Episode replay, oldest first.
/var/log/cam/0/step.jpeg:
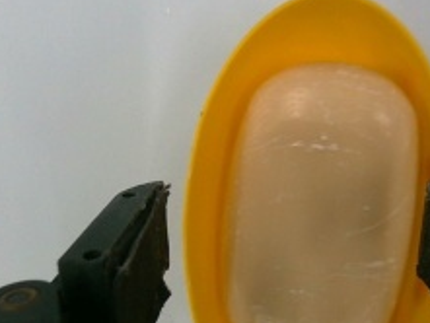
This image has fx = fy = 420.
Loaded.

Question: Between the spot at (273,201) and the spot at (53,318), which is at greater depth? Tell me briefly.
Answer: The spot at (273,201) is the farther one.

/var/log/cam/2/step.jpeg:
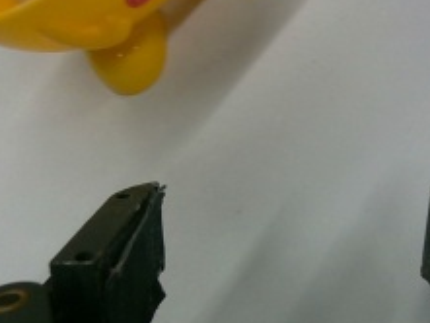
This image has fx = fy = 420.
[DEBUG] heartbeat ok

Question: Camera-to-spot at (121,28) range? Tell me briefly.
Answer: Looks like 14.3 centimeters.

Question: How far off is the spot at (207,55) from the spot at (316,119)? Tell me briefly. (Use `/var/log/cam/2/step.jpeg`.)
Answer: roughly 5.2 centimeters

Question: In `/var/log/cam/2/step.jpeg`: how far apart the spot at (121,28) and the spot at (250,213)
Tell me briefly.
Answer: roughly 7.3 centimeters

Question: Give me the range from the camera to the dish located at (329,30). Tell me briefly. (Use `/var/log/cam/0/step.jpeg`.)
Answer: I'd estimate 14.4 centimeters.

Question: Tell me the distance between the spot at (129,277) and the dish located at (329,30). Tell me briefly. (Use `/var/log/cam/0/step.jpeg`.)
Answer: I get 11.1 centimeters.

